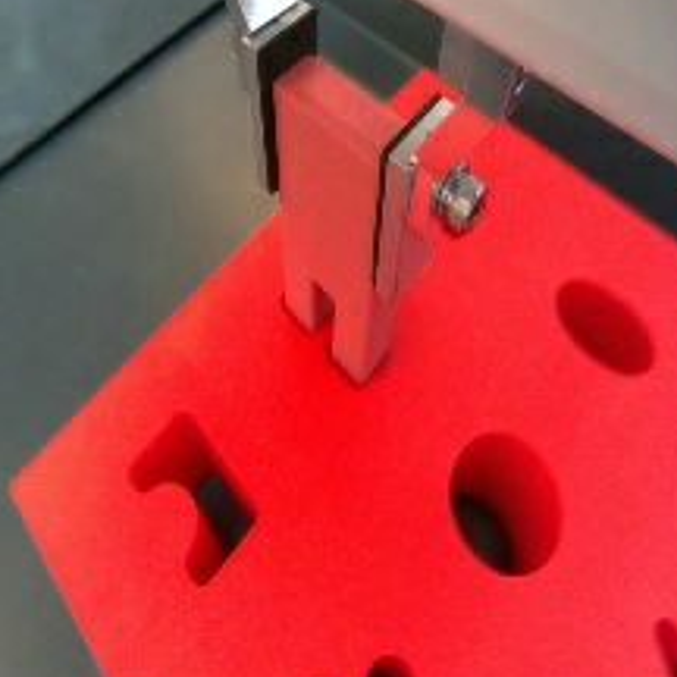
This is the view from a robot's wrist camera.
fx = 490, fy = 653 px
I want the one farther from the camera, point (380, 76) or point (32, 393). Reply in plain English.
Looking at point (380, 76) and point (32, 393), the one further back is point (380, 76).

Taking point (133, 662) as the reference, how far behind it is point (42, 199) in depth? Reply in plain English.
Seen from the camera, point (42, 199) lies further off than point (133, 662) by about 5.2in.

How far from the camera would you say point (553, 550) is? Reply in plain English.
In this image, the depth of point (553, 550) is roughly 6.2in.

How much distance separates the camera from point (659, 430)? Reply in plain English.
The distance between the lens and point (659, 430) is 6.7in.

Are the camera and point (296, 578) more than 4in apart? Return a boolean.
true

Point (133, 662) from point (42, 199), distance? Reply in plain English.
Straight-line distance, point (133, 662) to point (42, 199): 8.6in.

